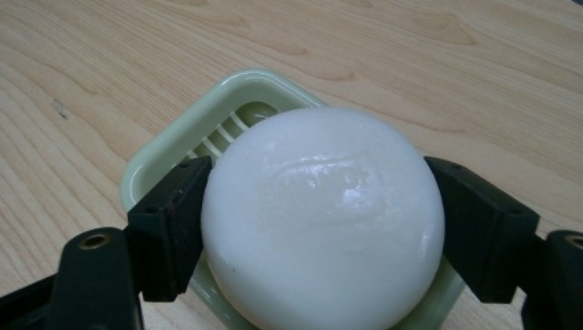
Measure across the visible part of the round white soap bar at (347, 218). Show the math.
True size ~ 6.1 cm
Opposite edges: (202, 218), (443, 218)
Size in pixels = 443 - 202 = 241 px
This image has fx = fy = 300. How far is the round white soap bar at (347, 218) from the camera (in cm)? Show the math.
Depth = focal length * true size / size in pixels = 300 * 6.1 / 241 = 7.6 cm
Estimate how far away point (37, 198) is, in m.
0.150
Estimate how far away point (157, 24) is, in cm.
20.0
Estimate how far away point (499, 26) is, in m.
0.181
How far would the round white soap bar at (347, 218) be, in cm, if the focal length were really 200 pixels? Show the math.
Depth = focal length * true size / size in pixels = 200 * 6.1 / 241 = 5.1 cm
